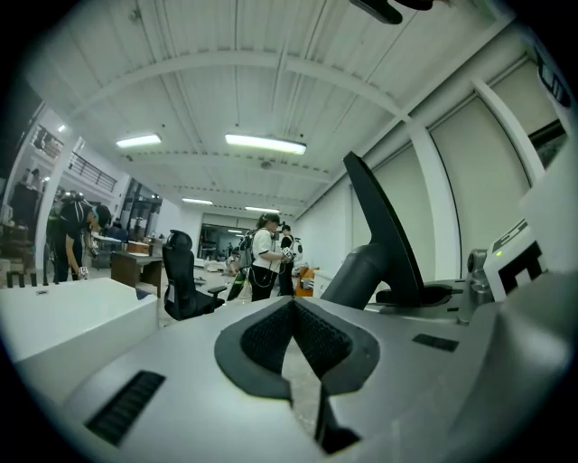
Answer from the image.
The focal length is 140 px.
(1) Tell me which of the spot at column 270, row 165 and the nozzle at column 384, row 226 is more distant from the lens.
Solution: The spot at column 270, row 165
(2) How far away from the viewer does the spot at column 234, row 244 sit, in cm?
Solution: 479.9 cm
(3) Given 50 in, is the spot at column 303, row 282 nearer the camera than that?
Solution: No
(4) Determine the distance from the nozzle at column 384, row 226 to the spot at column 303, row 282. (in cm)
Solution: 285.5 cm
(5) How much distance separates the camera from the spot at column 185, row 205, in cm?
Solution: 431.3 cm
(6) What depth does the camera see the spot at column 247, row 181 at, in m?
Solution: 3.609 m
